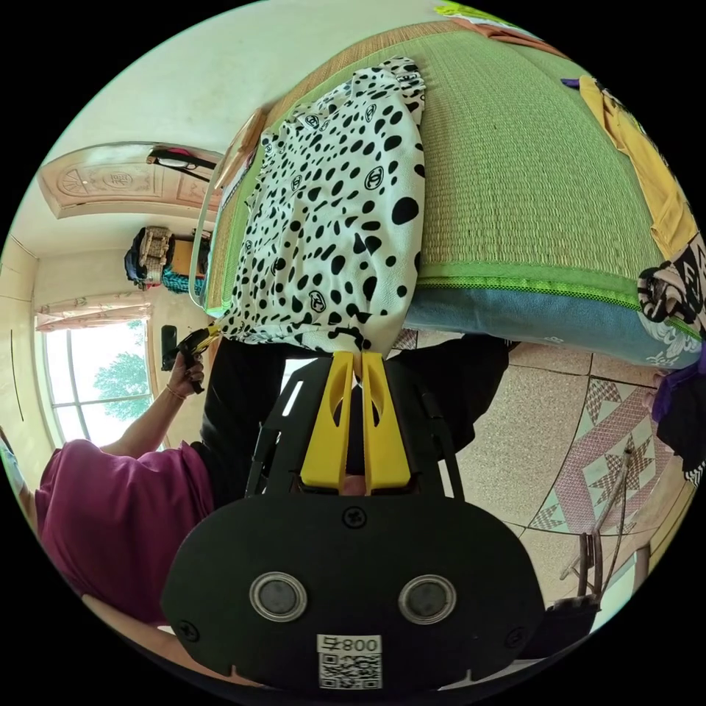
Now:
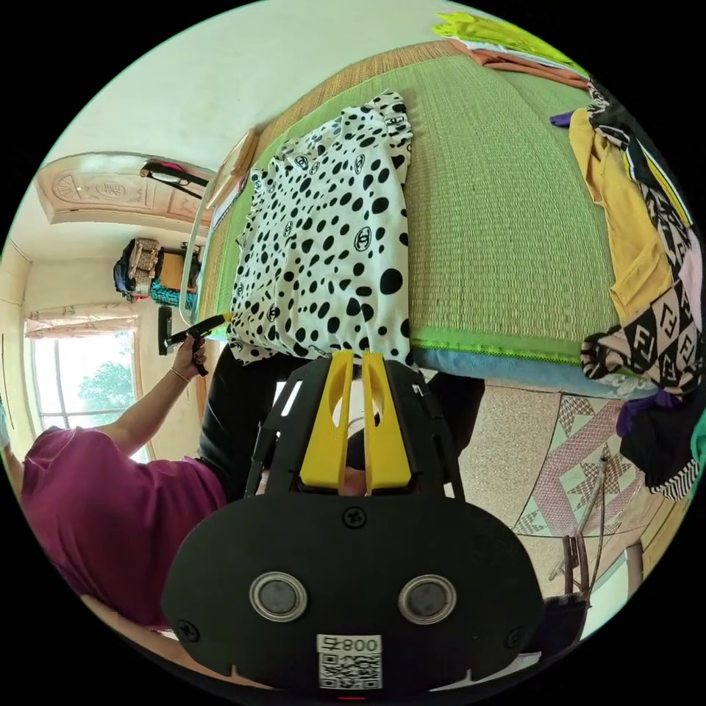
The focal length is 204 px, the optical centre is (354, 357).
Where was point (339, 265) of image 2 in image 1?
[347, 206]
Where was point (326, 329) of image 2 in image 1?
[330, 271]
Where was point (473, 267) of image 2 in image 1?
[507, 196]
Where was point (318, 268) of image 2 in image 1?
[324, 212]
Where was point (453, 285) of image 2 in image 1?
[485, 215]
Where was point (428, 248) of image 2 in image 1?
[451, 181]
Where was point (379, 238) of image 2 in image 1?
[391, 172]
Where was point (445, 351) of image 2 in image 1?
[482, 290]
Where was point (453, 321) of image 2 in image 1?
[490, 253]
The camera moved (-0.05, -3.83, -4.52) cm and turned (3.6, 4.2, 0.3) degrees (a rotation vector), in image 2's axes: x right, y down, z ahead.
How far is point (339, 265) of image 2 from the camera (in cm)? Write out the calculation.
In image 1: (347, 206)
Lens distortion: too large to triangulate
Depth ≈ 24.0 cm
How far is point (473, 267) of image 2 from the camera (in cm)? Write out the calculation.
In image 1: (507, 196)
Lens distortion: too large to triangulate
Depth ≈ 17.0 cm
